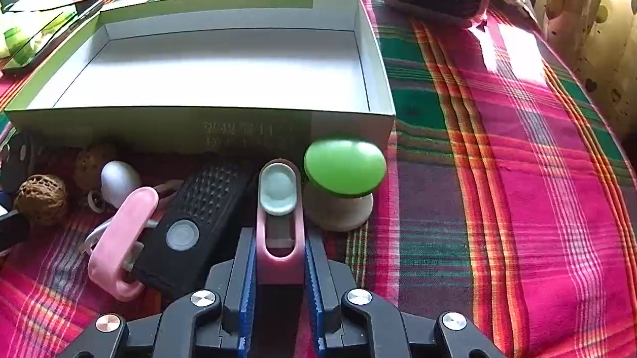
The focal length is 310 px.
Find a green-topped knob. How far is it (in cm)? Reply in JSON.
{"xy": [347, 168], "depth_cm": 12.0}
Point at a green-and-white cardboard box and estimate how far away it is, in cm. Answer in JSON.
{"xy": [186, 71], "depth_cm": 21.7}
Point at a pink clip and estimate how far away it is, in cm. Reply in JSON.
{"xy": [105, 268], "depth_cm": 10.3}
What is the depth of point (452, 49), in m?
0.236
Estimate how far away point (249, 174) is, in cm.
13.3
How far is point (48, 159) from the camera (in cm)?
17.2
